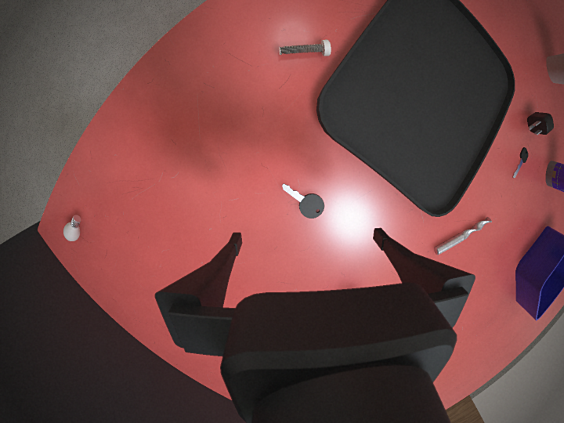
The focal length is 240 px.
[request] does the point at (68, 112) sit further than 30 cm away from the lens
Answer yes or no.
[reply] Yes
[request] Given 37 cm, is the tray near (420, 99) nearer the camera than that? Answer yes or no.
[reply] Yes
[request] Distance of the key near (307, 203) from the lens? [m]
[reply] 0.221 m
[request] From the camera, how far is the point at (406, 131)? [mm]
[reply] 200 mm
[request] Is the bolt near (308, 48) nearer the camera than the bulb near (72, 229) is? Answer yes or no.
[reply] Yes
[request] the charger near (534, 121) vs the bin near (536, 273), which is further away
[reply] The bin
